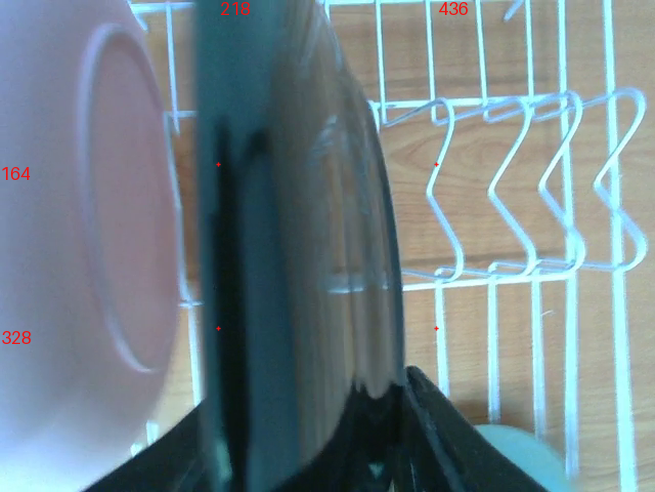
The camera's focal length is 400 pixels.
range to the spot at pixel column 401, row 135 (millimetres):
257
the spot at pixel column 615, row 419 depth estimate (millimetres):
267
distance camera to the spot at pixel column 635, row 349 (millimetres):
266
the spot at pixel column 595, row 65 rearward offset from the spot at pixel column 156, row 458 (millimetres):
207
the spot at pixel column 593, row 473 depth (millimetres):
267
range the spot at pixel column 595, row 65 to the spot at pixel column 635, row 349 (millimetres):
191
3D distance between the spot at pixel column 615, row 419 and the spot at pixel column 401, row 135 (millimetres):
238
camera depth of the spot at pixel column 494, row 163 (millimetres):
259
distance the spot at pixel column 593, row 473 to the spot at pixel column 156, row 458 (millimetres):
319
